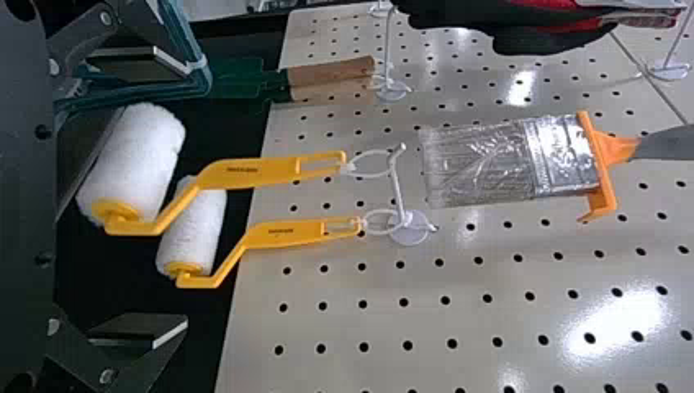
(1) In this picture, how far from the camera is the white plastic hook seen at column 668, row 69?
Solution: Around 36 centimeters.
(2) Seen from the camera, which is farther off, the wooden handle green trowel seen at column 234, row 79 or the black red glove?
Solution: The wooden handle green trowel.
